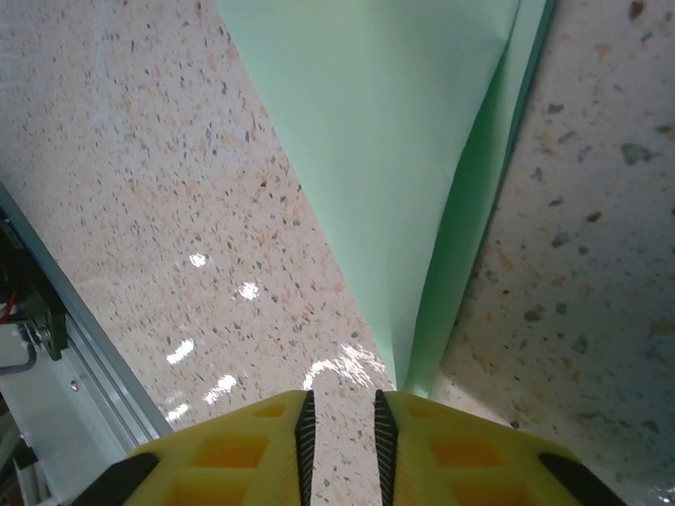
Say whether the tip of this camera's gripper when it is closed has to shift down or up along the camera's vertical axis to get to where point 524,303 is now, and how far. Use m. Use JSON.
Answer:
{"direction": "up", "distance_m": 0.025}

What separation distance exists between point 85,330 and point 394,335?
0.28 m

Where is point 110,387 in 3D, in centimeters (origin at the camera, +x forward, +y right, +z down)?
(29.8, -16.7, 9.5)

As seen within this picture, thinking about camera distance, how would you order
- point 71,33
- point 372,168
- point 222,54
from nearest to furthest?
point 372,168
point 222,54
point 71,33

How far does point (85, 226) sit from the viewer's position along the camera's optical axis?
0.24 m

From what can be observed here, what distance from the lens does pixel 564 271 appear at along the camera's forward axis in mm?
78

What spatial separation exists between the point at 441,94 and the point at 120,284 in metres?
0.21

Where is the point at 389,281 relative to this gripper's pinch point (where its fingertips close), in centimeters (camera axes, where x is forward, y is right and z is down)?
(1.2, 1.1, -2.8)

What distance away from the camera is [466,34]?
0.251ft

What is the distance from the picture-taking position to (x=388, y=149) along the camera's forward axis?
0.315ft

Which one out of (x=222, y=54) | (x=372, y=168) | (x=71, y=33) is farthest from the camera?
(x=71, y=33)

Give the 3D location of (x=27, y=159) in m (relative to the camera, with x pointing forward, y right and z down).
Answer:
(0.287, -0.219, -0.069)

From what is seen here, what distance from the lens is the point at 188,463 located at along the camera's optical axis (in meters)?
0.06

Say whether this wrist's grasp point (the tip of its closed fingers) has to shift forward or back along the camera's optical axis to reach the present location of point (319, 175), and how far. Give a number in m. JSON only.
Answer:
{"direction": "forward", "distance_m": 0.020}

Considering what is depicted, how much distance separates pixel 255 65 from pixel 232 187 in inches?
1.57

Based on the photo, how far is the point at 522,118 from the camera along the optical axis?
0.247 feet

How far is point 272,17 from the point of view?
0.11 metres

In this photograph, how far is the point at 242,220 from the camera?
0.460ft

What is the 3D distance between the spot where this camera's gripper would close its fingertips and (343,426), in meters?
0.04

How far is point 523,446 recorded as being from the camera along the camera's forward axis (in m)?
0.06

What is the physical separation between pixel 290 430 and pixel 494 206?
0.189ft

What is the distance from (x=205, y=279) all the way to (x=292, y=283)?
53 mm

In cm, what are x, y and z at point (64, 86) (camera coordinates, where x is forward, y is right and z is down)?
(21.1, -14.1, -8.8)

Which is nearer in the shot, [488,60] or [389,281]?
[488,60]

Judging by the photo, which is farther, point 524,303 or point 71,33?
point 71,33
